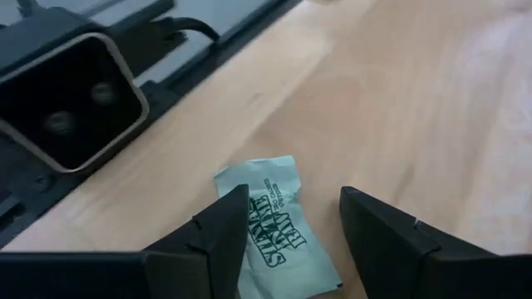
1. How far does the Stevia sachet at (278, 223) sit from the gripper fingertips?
Approx. 12 mm.
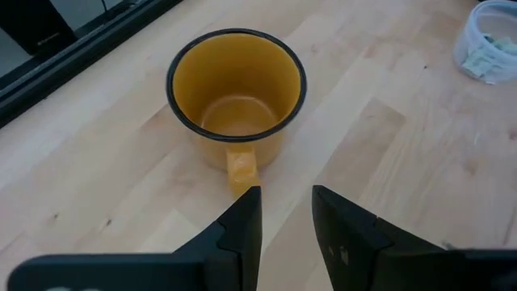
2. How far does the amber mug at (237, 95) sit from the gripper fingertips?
Approx. 212 mm.
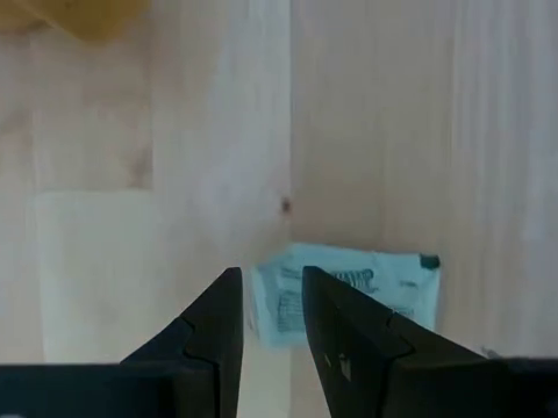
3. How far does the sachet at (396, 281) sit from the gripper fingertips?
Approx. 40 mm.
